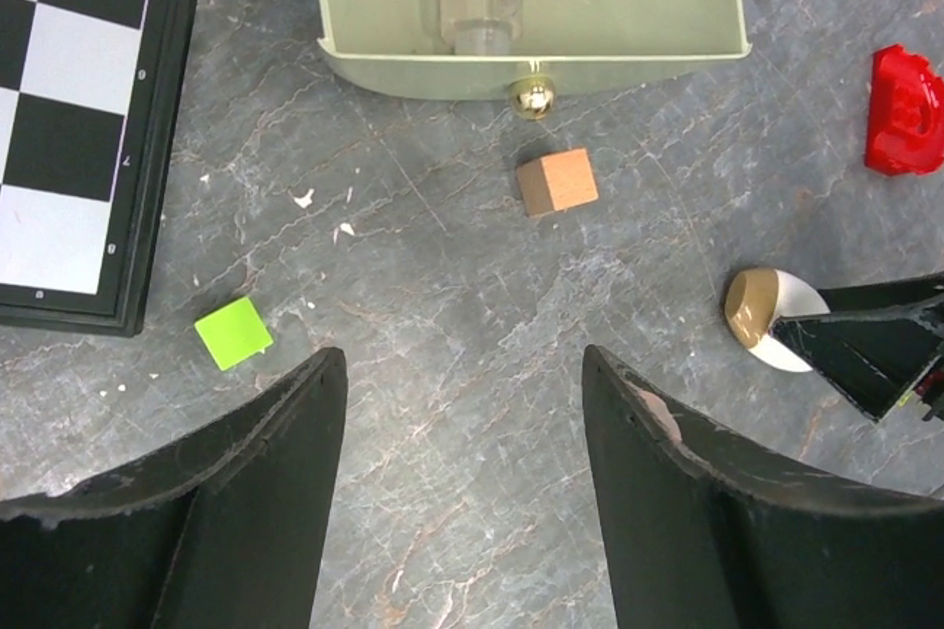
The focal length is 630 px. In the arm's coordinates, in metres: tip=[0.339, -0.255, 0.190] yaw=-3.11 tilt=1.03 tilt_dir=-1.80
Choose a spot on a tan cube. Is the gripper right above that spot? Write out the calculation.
Tan cube: at (556, 177)
Going straight down, the gripper lands at: (324, 352)
Offset right in the image ~ 0.115 m
Offset up in the image ~ 0.090 m
Image right, in the arm's axes = (cos(yaw), sin(yaw)) = (cos(-3.11), sin(-3.11)) = (-1.000, -0.032)
Image up, in the arm's axes = (-sin(yaw), cos(yaw)) = (0.032, -1.000)
Move = offset right * image right + offset up * image up = 0.115 * (-1.000, -0.032) + 0.090 * (0.032, -1.000) = (-0.112, -0.094) m
Goal = tip + move = (0.339, -0.255) + (-0.112, -0.094) = (0.227, -0.349) m
Length of the move = sqrt((-0.112)**2 + (-0.094)**2) = 0.146 m
Lined up (within 0.02 m)? 0.146 >= 0.02, so no
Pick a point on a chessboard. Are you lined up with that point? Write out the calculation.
Chessboard: at (18, 29)
Going straight down, the gripper lands at: (324, 352)
Offset right in the image ~ -0.123 m
Offset up in the image ~ 0.121 m
Image right, in the arm's axes = (cos(yaw), sin(yaw)) = (cos(-3.11), sin(-3.11)) = (-1.000, -0.032)
Image up, in the arm's axes = (-sin(yaw), cos(yaw)) = (0.032, -1.000)
Move = offset right * image right + offset up * image up = -0.123 * (-1.000, -0.032) + 0.121 * (0.032, -1.000) = (0.127, -0.117) m
Goal = tip + move = (0.339, -0.255) + (0.127, -0.117) = (0.466, -0.372) m
Length of the move = sqrt(0.127**2 + (-0.117)**2) = 0.173 m
Lined up (within 0.02 m)? 0.173 >= 0.02, so no
